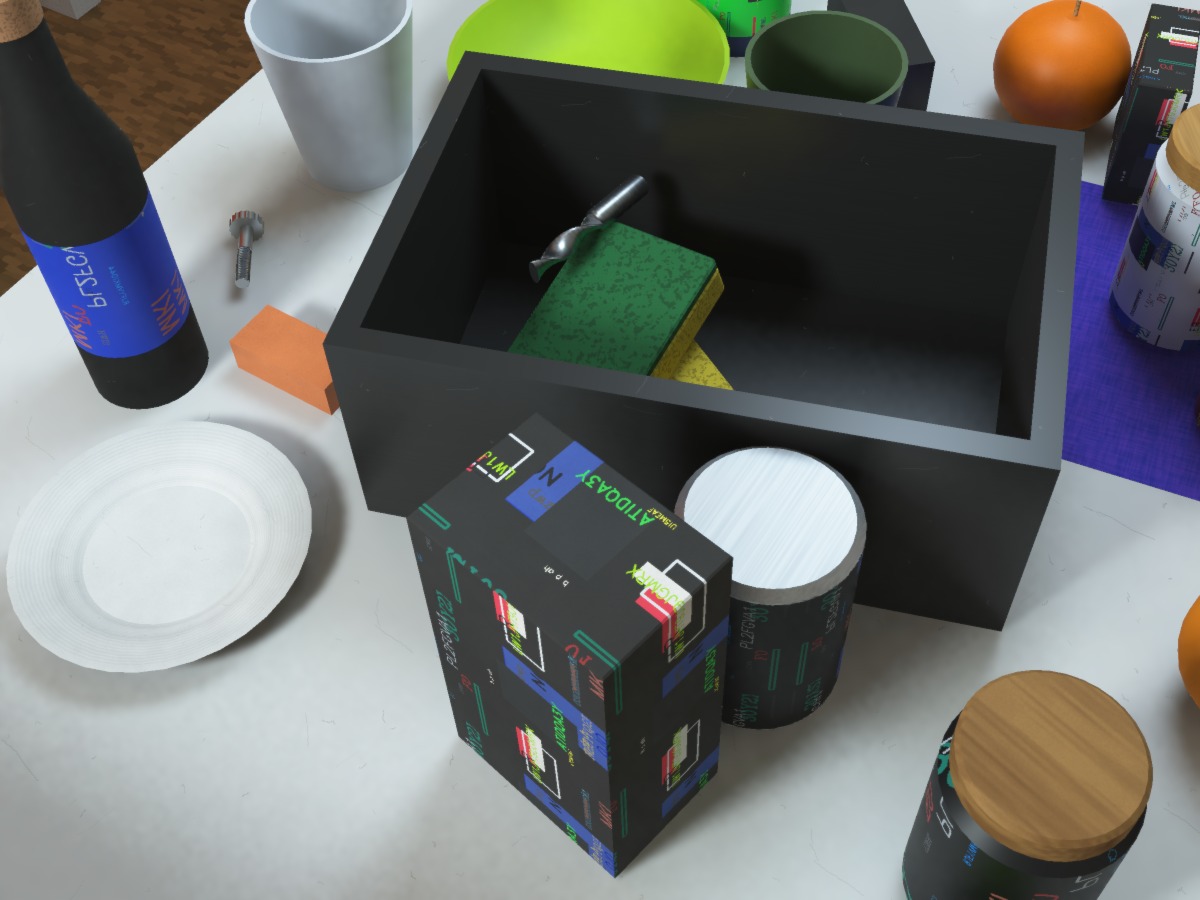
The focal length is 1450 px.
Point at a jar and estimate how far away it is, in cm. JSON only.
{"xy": [1030, 794], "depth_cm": 47.3}
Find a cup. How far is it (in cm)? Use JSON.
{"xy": [343, 94], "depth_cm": 76.9}
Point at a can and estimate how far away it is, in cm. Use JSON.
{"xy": [780, 576], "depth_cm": 53.8}
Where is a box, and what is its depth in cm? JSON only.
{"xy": [1152, 99], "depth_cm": 75.4}
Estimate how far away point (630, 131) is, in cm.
71.9
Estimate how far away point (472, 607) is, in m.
0.501
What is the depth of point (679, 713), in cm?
52.7
